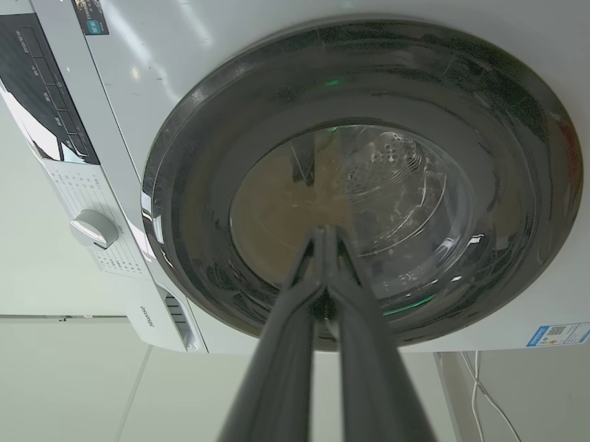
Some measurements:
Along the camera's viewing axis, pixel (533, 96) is 28.4 centimeters out.
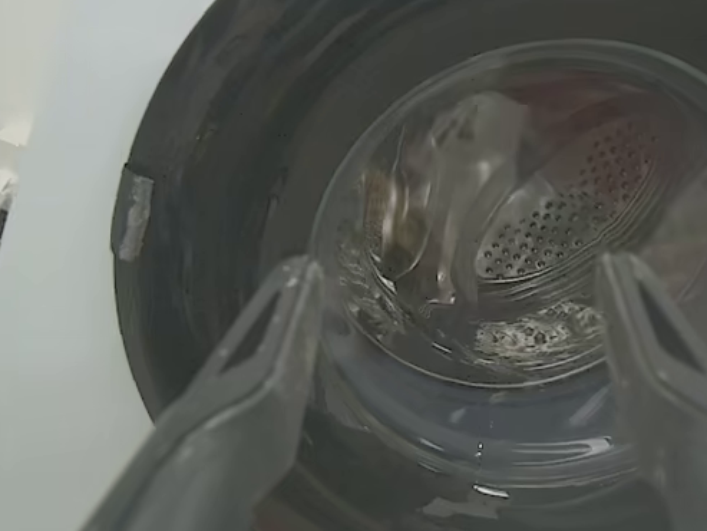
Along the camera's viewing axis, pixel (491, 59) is 36.9 centimeters out.
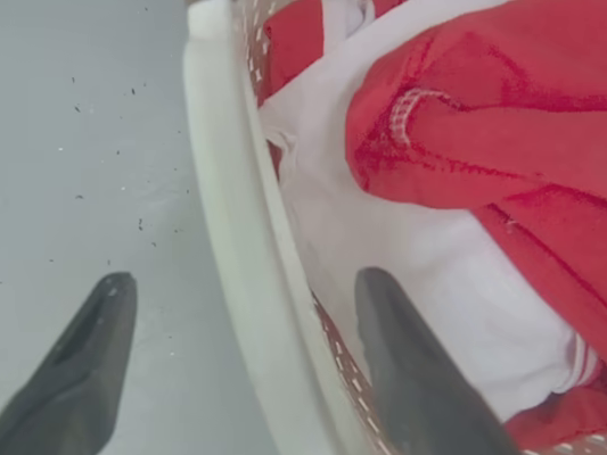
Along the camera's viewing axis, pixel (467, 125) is 17.9 centimeters out.
